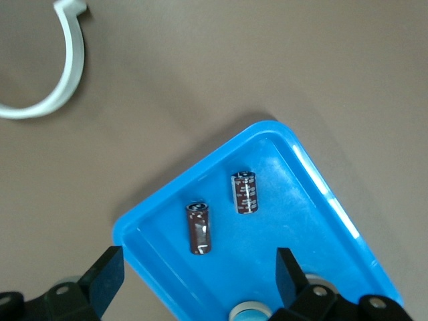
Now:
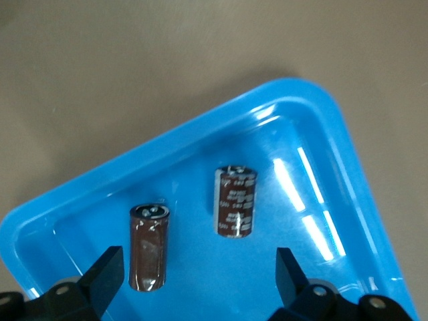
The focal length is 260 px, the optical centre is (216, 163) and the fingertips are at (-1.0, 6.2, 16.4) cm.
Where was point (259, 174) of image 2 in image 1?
[256, 174]
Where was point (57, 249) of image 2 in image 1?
[142, 240]
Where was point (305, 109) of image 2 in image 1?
[275, 135]
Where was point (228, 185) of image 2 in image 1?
[239, 184]
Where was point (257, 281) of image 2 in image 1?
[268, 240]
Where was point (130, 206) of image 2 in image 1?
[182, 206]
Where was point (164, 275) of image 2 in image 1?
[211, 243]
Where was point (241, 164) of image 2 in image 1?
[245, 170]
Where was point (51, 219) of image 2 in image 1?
[137, 222]
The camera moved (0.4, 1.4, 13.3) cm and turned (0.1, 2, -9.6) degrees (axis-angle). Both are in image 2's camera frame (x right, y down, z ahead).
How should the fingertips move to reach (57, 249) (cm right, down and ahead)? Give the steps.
Match in image 1: (142, 240)
Lens distortion: small
Without the rotation = (142, 240) rotated by (-0.1, -2, 9.6) degrees = (120, 227)
Disparity in x = 120 - 57 = 63 px
Pixels from centre = 120 - 216 = -96 px
Depth = (focal length × move right - pixels from centre × move ahead) / disparity = (260 × 0.4 - (-96) × 13.3) / 63 = (104 - (-1276.8)) / 63 = 1380.8 / 63 = 21.9 cm
Right of the camera = (x - centre x) × depth / focal length = (57 - 216) × 21.9 / 260 = -13.4 cm
Down from the camera = (y - centre y) × depth / focal length = (249 - 163) × 21.9 / 260 = 7.2 cm
From the fingertips = (right, down, depth) - fingertips = (-13.4, 7.2, 21.9) - (-1.0, 6.2, 16.4) = (-12.4, 1.0, 5.5) cm
If I closed now, would that point be between the fingertips? no
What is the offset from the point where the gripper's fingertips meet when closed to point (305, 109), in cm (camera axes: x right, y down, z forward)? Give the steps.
Match in image 1: (275, 135)
Lens distortion: small
Without the rotation = (275, 135) rotated by (-0.1, -2, 9.6) degrees = (269, 145)
Disparity in x = 269 - 305 = -36 px
Pixels from centre = 269 - 216 = 53 px
Depth = (focal length × move right - pixels from centre × move ahead) / disparity = (260 × 0.4 - 53 × 13.3) / (-36) = (104 - 704.9) / (-36) = -600.9 / (-36) = 16.7 cm
Right of the camera = (x - centre x) × depth / focal length = (305 - 216) × 16.7 / 260 = 5.7 cm
Down from the camera = (y - centre y) × depth / focal length = (109 - 163) × 16.7 / 260 = -3.5 cm
From the fingertips = (right, down, depth) - fingertips = (5.7, -3.5, 16.7) - (-1.0, 6.2, 16.4) = (6.7, -9.7, 0.3) cm
If I closed now, would that point be between the fingertips? no
